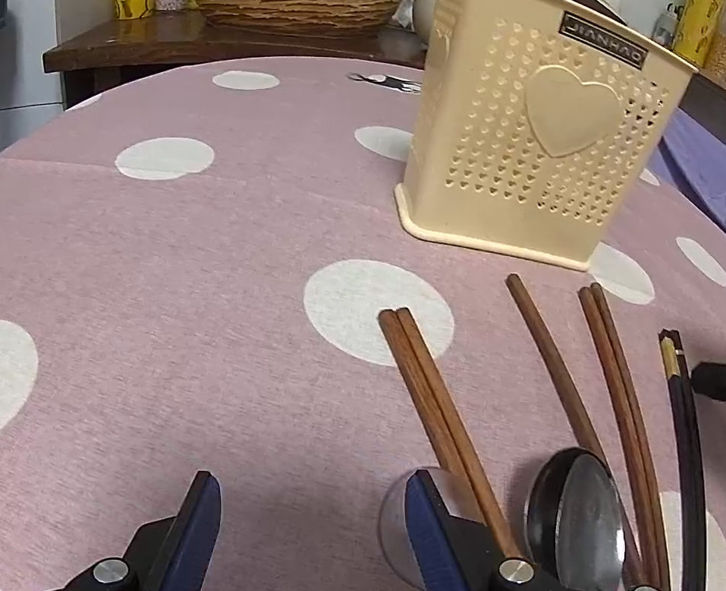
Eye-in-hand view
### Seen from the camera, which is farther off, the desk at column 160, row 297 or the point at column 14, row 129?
point at column 14, row 129

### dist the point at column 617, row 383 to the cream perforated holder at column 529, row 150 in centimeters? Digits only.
12.6

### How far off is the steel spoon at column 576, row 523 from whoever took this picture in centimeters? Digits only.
13.1

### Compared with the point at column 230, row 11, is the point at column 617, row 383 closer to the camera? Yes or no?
Yes.

